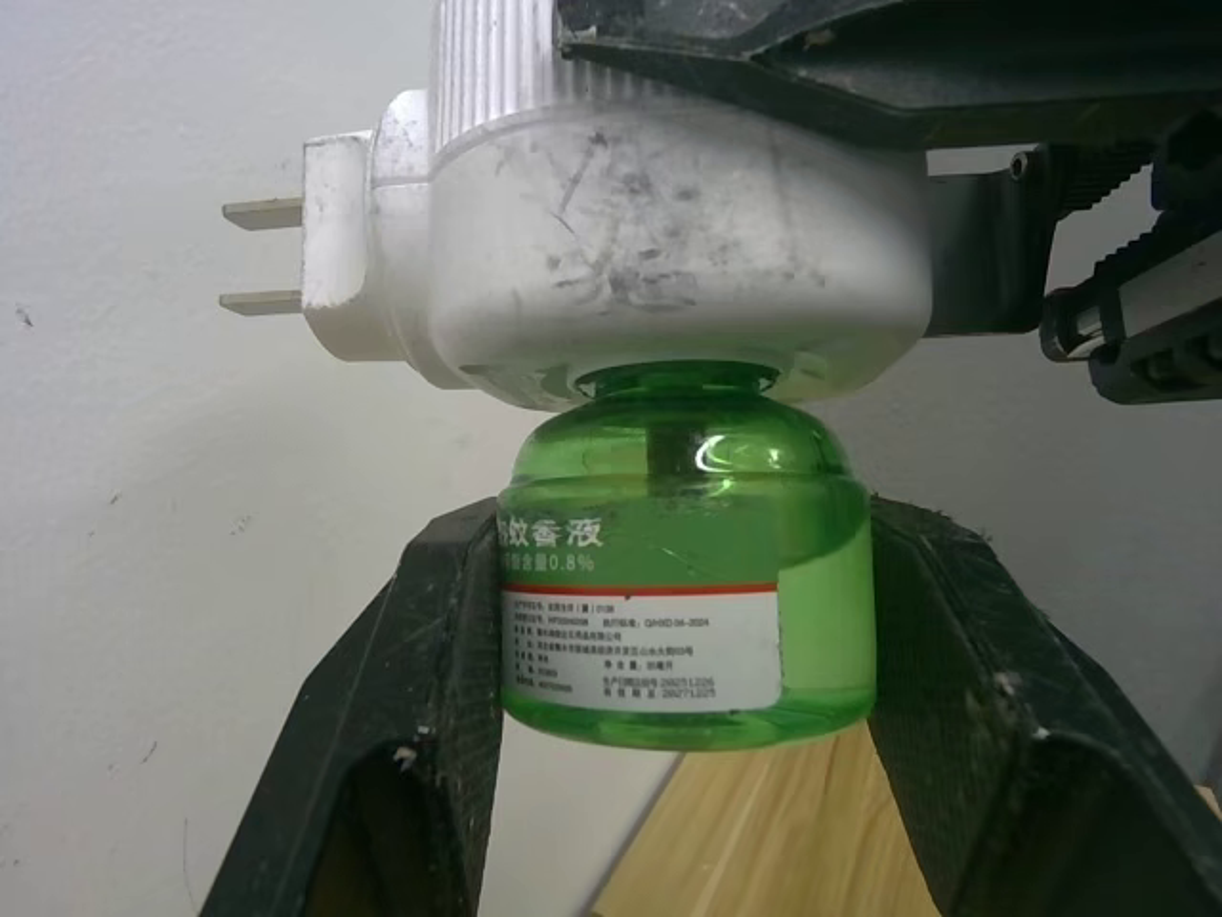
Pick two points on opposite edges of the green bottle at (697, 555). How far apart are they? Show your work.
True size ≈ 3.9 cm
Edge pixels: (502, 560), (872, 552)
Size in pixels = √((872 - 502)² + (560 - 552)²) = 370 px
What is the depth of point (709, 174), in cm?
6.1
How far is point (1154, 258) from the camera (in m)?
0.10
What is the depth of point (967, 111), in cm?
6.2
